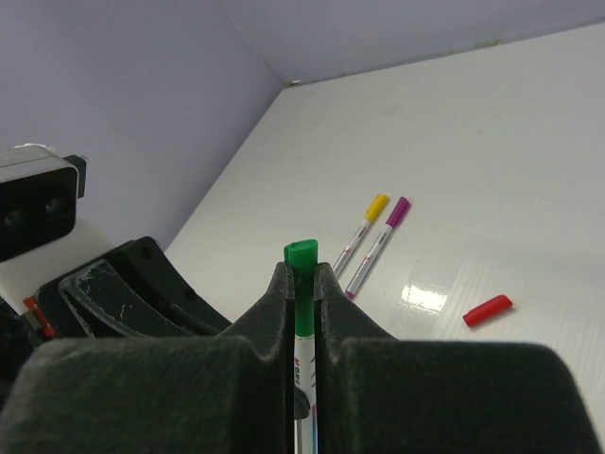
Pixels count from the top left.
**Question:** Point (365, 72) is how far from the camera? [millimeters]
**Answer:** 736

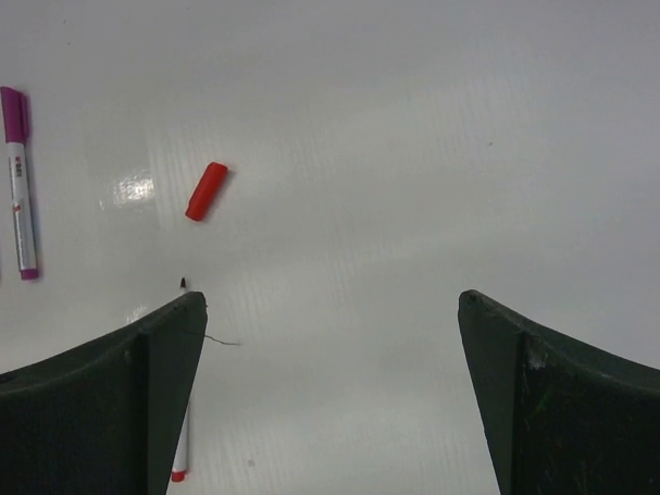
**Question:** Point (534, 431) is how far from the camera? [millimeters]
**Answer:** 93

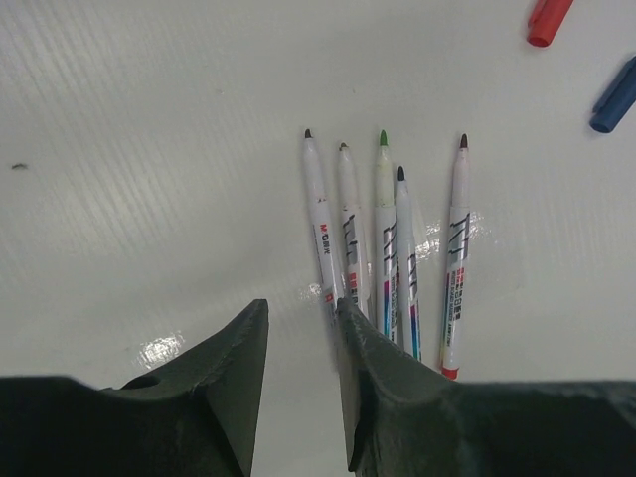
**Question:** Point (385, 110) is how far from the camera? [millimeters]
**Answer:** 183

